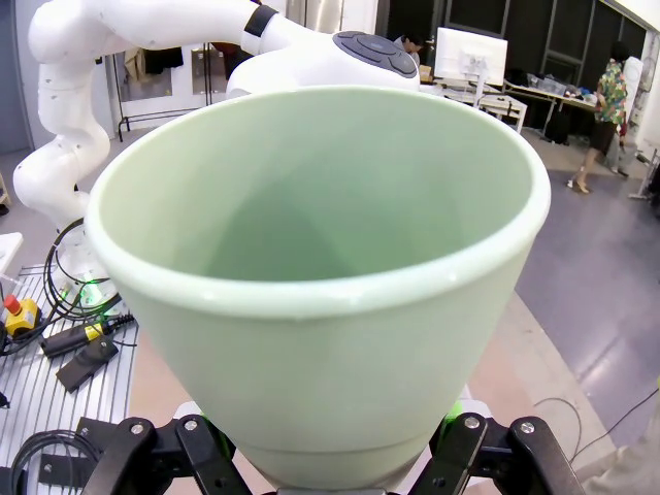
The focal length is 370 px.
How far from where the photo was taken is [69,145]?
584 millimetres

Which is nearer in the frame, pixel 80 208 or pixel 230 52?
pixel 80 208

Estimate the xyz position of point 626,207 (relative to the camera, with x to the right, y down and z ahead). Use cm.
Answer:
(309.7, -56.3, 303.5)

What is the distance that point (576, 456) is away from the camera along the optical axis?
46.68 inches

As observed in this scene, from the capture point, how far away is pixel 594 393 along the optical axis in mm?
1427

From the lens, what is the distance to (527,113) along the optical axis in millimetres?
4194

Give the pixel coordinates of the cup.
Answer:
(308,299)

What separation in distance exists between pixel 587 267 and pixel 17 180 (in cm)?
291.9

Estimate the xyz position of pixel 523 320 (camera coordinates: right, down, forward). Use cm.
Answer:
(101.2, 31.2, 178.6)

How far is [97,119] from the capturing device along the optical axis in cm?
320.5

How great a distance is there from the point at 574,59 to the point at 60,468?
610.6cm

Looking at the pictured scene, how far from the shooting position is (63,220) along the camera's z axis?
63.1 centimetres

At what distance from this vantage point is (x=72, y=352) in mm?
655

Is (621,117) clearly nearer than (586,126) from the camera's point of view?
Yes

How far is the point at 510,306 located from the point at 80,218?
194.6cm

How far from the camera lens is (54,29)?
34.3 centimetres

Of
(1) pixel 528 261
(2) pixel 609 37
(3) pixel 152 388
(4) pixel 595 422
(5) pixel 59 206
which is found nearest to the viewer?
(3) pixel 152 388

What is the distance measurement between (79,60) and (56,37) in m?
0.08
